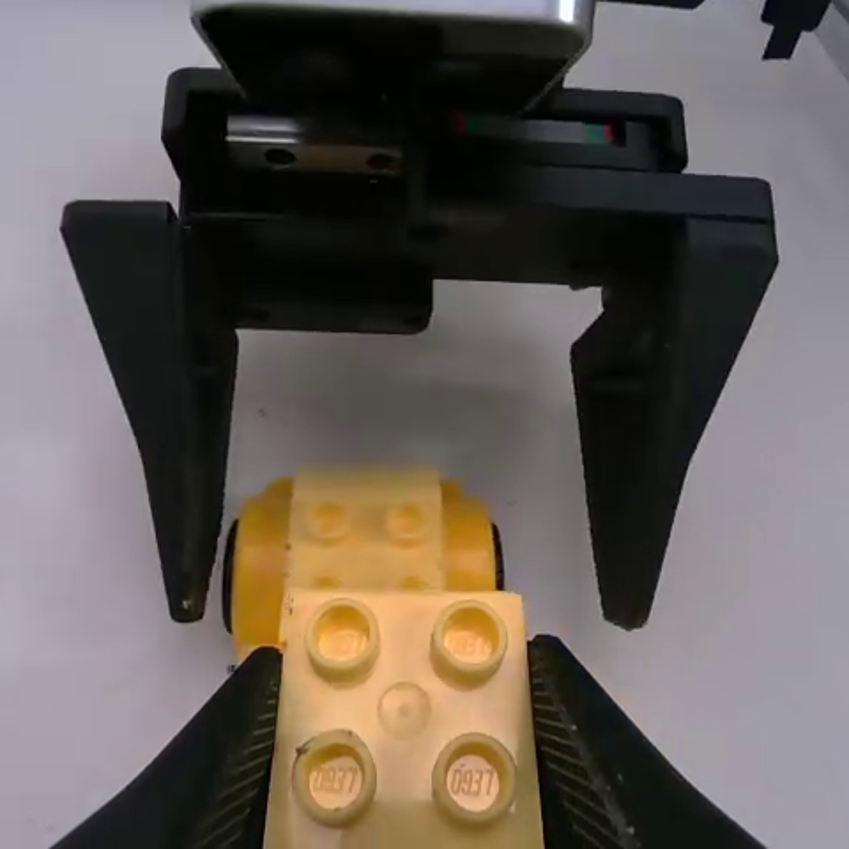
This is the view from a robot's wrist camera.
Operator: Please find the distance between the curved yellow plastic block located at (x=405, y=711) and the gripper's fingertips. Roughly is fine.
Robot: 1 cm.
